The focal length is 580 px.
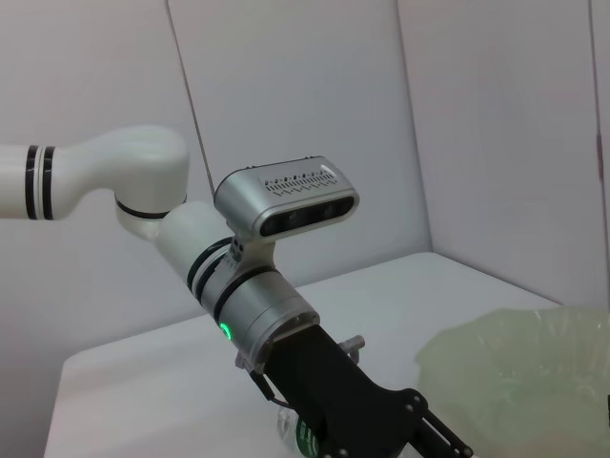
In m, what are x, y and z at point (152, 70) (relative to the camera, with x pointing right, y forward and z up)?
(-0.220, 0.808, 0.223)

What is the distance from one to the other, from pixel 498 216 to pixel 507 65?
0.662 ft

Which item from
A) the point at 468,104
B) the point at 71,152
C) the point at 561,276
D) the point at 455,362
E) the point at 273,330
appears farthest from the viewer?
the point at 468,104

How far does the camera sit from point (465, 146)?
81.5 cm

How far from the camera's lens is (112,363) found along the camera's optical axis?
2.556 ft

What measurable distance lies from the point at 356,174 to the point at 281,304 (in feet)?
1.85

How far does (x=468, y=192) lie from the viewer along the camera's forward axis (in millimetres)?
839

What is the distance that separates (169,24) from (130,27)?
2.05 inches

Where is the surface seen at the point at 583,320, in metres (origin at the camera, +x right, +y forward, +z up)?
(0.265, 0.567, -0.087)

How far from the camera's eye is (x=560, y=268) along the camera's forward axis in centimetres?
69.0

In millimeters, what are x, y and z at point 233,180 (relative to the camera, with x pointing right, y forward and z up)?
(-51, 376, 33)

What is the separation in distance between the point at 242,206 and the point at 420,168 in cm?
64.4

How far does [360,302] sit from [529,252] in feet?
0.78

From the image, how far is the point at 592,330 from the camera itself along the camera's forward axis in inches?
21.98

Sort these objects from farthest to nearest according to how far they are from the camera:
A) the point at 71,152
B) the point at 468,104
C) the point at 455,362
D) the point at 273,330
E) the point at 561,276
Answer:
the point at 468,104
the point at 561,276
the point at 455,362
the point at 71,152
the point at 273,330

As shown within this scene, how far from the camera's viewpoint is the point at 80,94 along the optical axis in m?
0.79

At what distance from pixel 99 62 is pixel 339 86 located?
0.35m

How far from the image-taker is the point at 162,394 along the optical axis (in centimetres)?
66.7

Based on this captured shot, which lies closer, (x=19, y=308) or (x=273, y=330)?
(x=273, y=330)

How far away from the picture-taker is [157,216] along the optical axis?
1.743 ft

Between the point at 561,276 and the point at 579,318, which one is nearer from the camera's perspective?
the point at 579,318

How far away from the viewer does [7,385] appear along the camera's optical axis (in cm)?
83.1

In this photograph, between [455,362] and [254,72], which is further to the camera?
[254,72]
